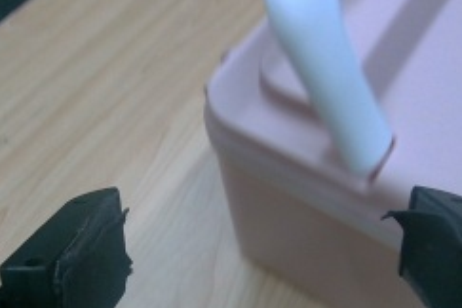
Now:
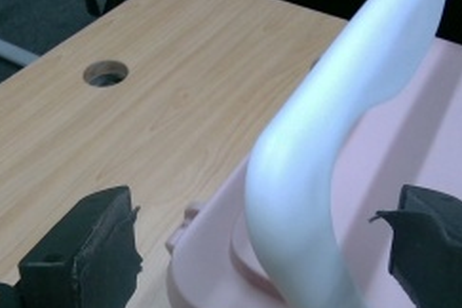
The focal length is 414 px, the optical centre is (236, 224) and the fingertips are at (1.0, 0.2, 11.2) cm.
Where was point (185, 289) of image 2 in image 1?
[220, 110]
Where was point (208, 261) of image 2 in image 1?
[240, 90]
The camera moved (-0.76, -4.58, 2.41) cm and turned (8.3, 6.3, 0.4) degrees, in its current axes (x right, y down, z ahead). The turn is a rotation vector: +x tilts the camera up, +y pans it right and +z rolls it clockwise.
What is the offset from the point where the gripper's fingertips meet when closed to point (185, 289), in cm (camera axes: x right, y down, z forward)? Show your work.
Match in image 1: (220, 110)
Lens distortion: small
Corrected for the turn = (220, 110) rotated by (-8.3, -6.3, -0.4) degrees = (174, 172)
Parallax in y = 172 − 289 = -117 px
Pixels from centre = 172 − 224 = -52 px
Depth = (focal length × move down − pixels from centre × move ahead) ÷ parallax = (414 × (-4.58) − (-52) × 2.41) ÷ (-117) = (-1896.12 − (-125.32)) ÷ (-117) = -1770.8 ÷ (-117) = 15.1 cm
Right of the camera = (x − centre x) × depth ÷ focal length = (185 − 236) × 15.1 ÷ 414 = -1.9 cm
Down from the camera = (y − centre y) × depth ÷ focal length = (289 − 224) × 15.1 ÷ 414 = 2.4 cm
From the fingertips = (right, down, depth) − fingertips = (-1.9, 2.4, 15.1) − (1.0, 0.2, 11.2) = (-2.9, 2.2, 3.9) cm
Between the fingers? no
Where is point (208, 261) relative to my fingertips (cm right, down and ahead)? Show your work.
Match in image 1: (240, 90)
Lens distortion: small
Corrected for the turn = (240, 90) rotated by (-8.3, -6.3, -0.4) degrees = (194, 153)
Parallax in y = 153 − 261 = -108 px
Pixels from centre = 153 − 224 = -71 px
Depth = (focal length × move down − pixels from centre × move ahead) ÷ parallax = (414 × (-4.58) − (-71) × 2.41) ÷ (-108) = (-1896.12 − (-171.11)) ÷ (-108) = -1725.01 ÷ (-108) = 16.0 cm
Right of the camera = (x − centre x) × depth ÷ focal length = (208 − 236) × 16.0 ÷ 414 = -1.1 cm
Down from the camera = (y − centre y) × depth ÷ focal length = (261 − 224) × 16.0 ÷ 414 = 1.4 cm
From the fingertips = (right, down, depth) − fingertips = (-1.1, 1.4, 16.0) − (1.0, 0.2, 11.2) = (-2.1, 1.2, 4.8) cm
Between the fingers? no
